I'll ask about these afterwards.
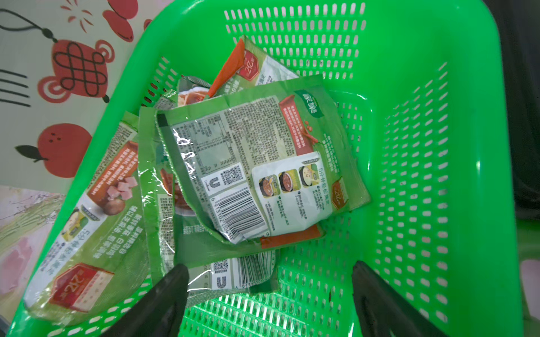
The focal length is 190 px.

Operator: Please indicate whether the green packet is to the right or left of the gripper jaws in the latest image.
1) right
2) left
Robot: 2) left
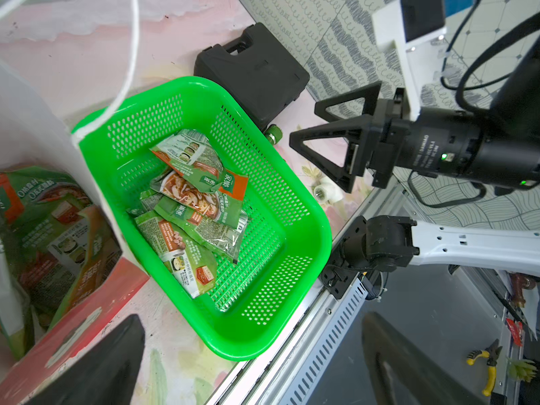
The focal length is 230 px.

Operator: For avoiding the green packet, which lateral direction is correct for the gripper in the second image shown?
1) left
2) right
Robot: 2) right
